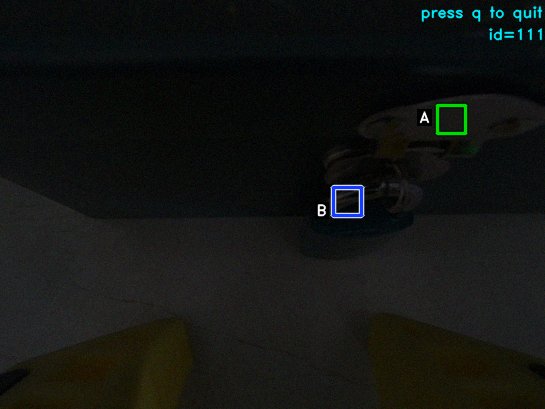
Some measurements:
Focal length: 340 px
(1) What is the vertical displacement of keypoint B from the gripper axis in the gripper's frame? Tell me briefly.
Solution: Target offset 4.5 cm up.
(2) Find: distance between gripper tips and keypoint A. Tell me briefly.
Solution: The gap is 7.2 cm.
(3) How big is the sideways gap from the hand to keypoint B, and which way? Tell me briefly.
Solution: From here, 1.4 cm to the right.
